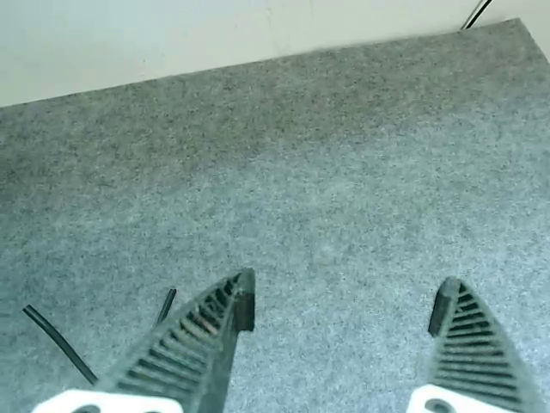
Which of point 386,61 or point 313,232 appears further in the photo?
point 386,61

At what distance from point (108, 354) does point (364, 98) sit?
0.312 m

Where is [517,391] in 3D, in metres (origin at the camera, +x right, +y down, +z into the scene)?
(0.049, 0.039, 0.083)

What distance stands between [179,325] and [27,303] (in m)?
0.256

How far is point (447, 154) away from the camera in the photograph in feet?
1.195

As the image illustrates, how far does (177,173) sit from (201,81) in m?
0.102

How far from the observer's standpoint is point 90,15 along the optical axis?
0.301 m

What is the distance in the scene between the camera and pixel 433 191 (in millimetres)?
348

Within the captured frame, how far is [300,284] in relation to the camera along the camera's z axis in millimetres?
307

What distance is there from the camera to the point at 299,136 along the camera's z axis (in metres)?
0.360

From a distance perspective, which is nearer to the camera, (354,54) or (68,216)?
(68,216)

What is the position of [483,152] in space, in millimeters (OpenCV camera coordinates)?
(185, -51, 368)

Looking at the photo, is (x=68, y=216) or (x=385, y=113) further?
(x=385, y=113)

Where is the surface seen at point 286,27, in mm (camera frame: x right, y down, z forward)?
(-1, -168, 365)

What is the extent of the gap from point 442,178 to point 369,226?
86 millimetres

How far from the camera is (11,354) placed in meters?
0.271

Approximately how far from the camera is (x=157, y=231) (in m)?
0.315

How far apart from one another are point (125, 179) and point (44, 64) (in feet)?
0.384

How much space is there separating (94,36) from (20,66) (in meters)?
0.068

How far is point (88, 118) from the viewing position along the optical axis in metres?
0.351

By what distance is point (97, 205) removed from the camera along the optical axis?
31.9 centimetres
